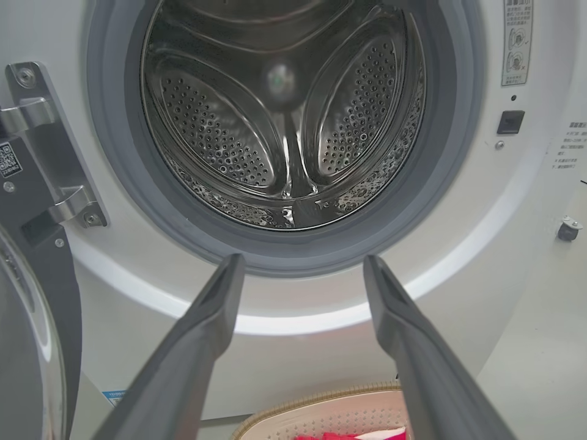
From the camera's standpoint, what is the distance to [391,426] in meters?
0.393

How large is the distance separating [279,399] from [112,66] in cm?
44.8

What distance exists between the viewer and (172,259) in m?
0.315

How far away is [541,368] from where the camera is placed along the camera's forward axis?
0.514m

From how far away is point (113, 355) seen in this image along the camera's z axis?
0.362 meters

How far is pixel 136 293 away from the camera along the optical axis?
0.313 meters

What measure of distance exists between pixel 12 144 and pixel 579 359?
0.850 meters

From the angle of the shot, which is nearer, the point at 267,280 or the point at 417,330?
the point at 417,330

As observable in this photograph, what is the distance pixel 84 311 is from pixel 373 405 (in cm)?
35.5

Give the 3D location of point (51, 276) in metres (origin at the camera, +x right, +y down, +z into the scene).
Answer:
(-0.171, 0.040, 0.216)

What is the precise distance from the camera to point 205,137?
602 mm

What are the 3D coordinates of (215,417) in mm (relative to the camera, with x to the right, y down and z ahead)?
(-117, 301, 461)

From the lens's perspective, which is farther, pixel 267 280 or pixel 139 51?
pixel 267 280

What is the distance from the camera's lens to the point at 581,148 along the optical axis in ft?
0.823

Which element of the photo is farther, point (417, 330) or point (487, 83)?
point (487, 83)

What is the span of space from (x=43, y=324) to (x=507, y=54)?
346mm

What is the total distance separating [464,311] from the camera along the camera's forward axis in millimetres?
363
